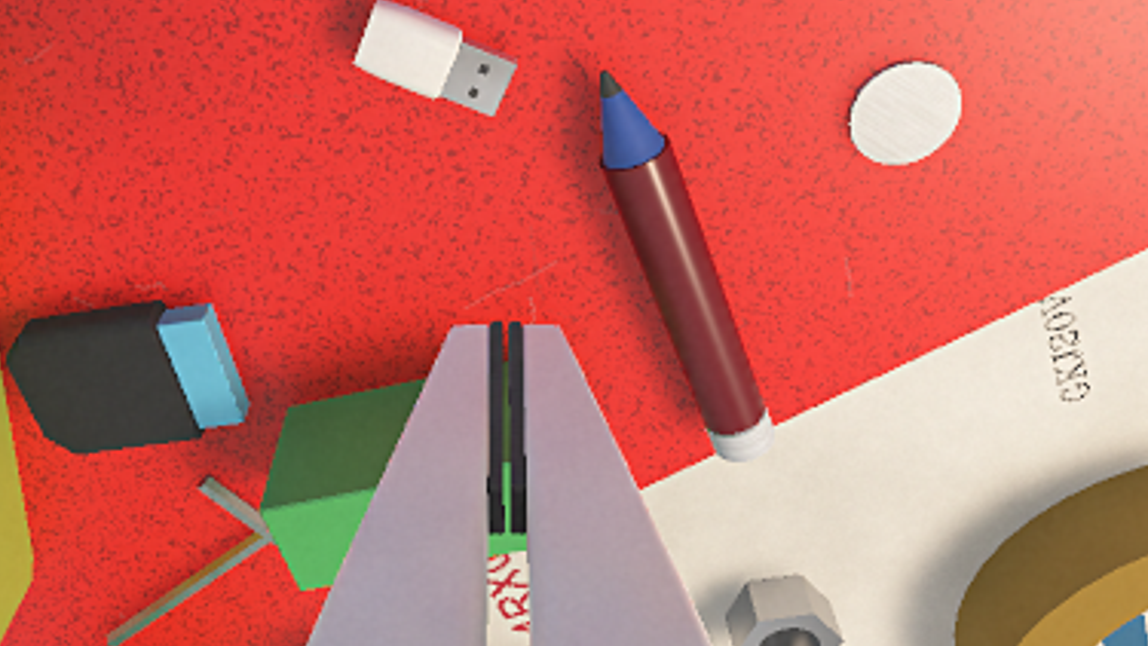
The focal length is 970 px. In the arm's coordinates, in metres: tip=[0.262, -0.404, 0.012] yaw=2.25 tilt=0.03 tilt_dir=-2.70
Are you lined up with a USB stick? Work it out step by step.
USB stick: pixel (433, 59)
Where the gripper would land: (501, 132)
Error right in the image ≈ -0.013 m
Error up in the image ≈ 0.019 m
Image right, in the arm's axes = (cos(yaw), sin(yaw)) = (cos(2.25), sin(2.25)) = (-0.628, 0.778)
Image up, in the arm's axes = (-sin(yaw), cos(yaw)) = (-0.778, -0.628)
Move = error right × image right + error up × image up = -0.013 × (-0.628, 0.778) + 0.019 × (-0.778, -0.628) = (-0.007, -0.022) m
Goal = tip + move = (0.262, -0.404) + (-0.007, -0.022) = (0.255, -0.426) m
Length of the move = √((-0.007)² + (-0.022)²) = 0.023 m
Lined up (within 0.02 m)? 0.023 ≥ 0.02, so no
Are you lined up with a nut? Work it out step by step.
Nut: pixel (779, 610)
Where the gripper would land: (501, 132)
Error right in the image ≈ 0.073 m
Error up in the image ≈ -0.135 m
Image right, in the arm's axes = (cos(yaw), sin(yaw)) = (cos(2.25), sin(2.25)) = (-0.628, 0.778)
Image up, in the arm's axes = (-sin(yaw), cos(yaw)) = (-0.778, -0.628)
Move = error right × image right + error up × image up = 0.073 × (-0.628, 0.778) + (-0.135) × (-0.778, -0.628) = (0.059, 0.142) m
Goal = tip + move = (0.262, -0.404) + (0.059, 0.142) = (0.321, -0.262) m
Length of the move = √(0.059² + 0.142²) = 0.154 m
Lined up (within 0.02 m)? 0.154 ≥ 0.02, so no
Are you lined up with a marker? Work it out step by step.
Marker: pixel (681, 277)
Where the gripper would land: (501, 132)
Error right in the image ≈ 0.038 m
Error up in the image ≈ -0.027 m
Image right, in the arm's axes = (cos(yaw), sin(yaw)) = (cos(2.25), sin(2.25)) = (-0.628, 0.778)
Image up, in the arm's axes = (-sin(yaw), cos(yaw)) = (-0.778, -0.628)
Move = error right × image right + error up × image up = 0.038 × (-0.628, 0.778) + (-0.027) × (-0.778, -0.628) = (-0.003, 0.047) m
Goal = tip + move = (0.262, -0.404) + (-0.003, 0.047) = (0.259, -0.357) m
Length of the move = √((-0.003)² + 0.047²) = 0.047 m
Lined up (within 0.02 m)? 0.047 ≥ 0.02, so no
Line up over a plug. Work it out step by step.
Plug: pixel (127, 375)
Where the gripper would land: (501, 132)
Error right in the image ≈ -0.086 m
Error up in the image ≈ -0.054 m
Image right, in the arm's axes = (cos(yaw), sin(yaw)) = (cos(2.25), sin(2.25)) = (-0.628, 0.778)
Image up, in the arm's axes = (-sin(yaw), cos(yaw)) = (-0.778, -0.628)
Move = error right × image right + error up × image up = -0.086 × (-0.628, 0.778) + (-0.054) × (-0.778, -0.628) = (0.096, -0.033) m
Goal = tip + move = (0.262, -0.404) + (0.096, -0.033) = (0.358, -0.437) m
Length of the move = √(0.096² + (-0.033)²) = 0.102 m
Lined up to begin with (within 0.02 m)? 0.102 ≥ 0.02, so no
